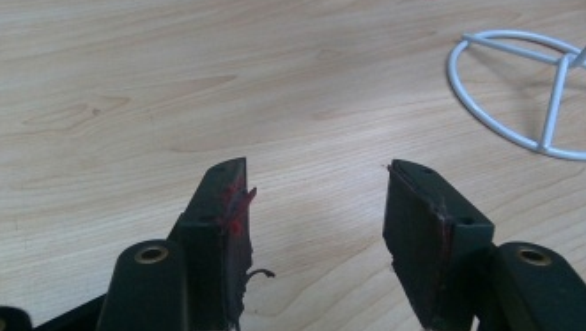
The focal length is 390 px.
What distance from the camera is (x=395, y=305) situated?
179 mm

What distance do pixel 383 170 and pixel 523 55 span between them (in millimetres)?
162

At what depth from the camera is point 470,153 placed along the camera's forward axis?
0.24 m

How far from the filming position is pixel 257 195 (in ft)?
0.69

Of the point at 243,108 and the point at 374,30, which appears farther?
the point at 374,30

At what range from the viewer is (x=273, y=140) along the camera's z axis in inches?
9.23

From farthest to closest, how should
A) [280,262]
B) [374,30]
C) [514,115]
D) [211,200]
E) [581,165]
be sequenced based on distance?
[374,30] > [514,115] > [581,165] > [280,262] > [211,200]

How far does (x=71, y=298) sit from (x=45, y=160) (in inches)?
3.37

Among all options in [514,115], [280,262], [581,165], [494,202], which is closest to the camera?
[280,262]

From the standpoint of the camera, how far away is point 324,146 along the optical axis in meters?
0.24

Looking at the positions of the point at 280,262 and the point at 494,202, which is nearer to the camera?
the point at 280,262

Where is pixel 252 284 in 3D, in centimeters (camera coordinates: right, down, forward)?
(-1.9, 5.6, 17.9)

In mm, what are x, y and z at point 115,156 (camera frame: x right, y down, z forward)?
(-101, -5, 216)

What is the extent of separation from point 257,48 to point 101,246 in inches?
7.02

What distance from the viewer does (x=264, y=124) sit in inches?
9.53

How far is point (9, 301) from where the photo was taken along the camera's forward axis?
0.16 m

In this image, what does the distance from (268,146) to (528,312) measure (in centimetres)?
18.5

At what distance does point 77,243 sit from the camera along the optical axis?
0.18 meters

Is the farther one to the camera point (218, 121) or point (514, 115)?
point (514, 115)

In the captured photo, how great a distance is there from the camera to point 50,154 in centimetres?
21.2

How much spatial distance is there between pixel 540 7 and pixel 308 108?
0.27 meters

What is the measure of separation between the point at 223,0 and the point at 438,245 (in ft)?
0.99

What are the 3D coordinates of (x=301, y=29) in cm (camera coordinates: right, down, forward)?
(0.7, -10.8, 30.9)
